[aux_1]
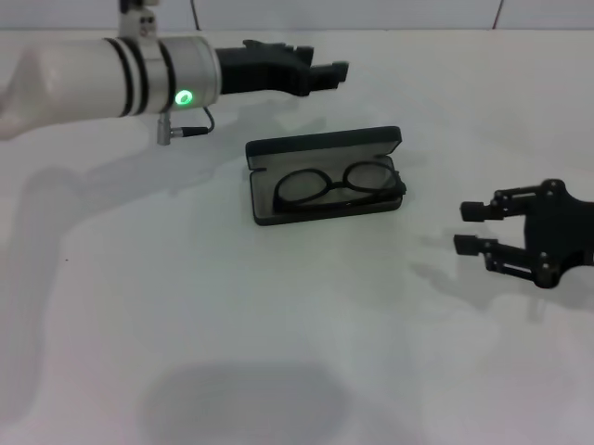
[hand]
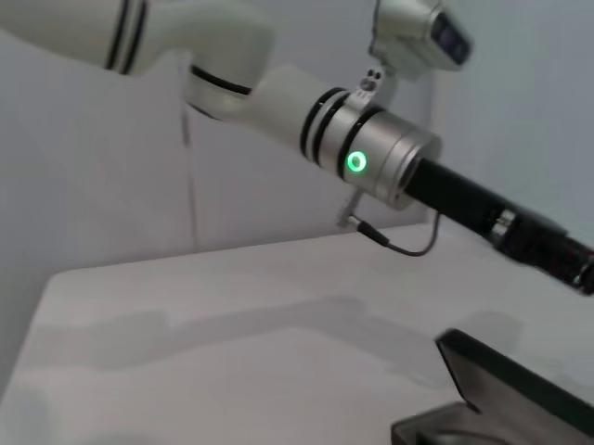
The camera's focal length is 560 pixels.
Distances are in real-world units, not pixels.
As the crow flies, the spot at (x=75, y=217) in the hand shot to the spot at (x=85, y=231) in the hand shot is 2.4 cm.
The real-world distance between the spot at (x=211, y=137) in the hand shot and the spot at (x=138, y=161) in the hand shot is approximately 10.4 cm.
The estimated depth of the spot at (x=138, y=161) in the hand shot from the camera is 77.0 cm.
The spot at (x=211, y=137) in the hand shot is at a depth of 78.9 cm.
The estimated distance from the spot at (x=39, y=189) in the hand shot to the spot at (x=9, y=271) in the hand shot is 12.0 cm.
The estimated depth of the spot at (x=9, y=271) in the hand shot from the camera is 75.8 cm.
